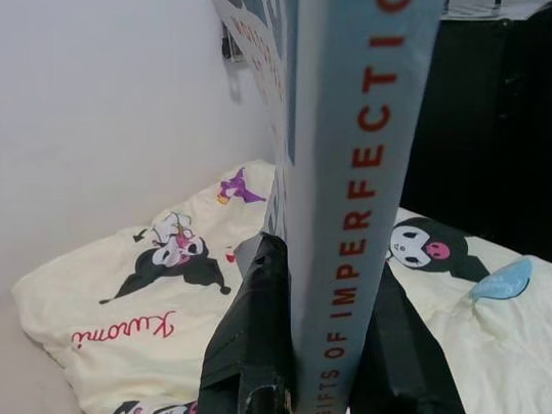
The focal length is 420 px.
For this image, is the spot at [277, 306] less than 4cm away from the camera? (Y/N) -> N
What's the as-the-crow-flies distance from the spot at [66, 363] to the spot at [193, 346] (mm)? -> Close to 200mm.
